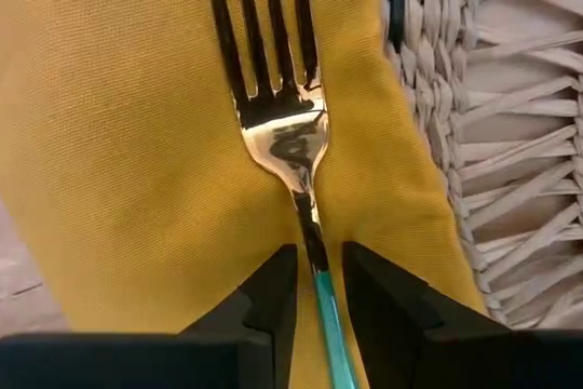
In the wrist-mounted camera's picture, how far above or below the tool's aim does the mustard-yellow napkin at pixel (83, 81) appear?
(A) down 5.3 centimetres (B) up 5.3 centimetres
(B)

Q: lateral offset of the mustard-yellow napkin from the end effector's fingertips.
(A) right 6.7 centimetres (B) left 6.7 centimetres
(B)

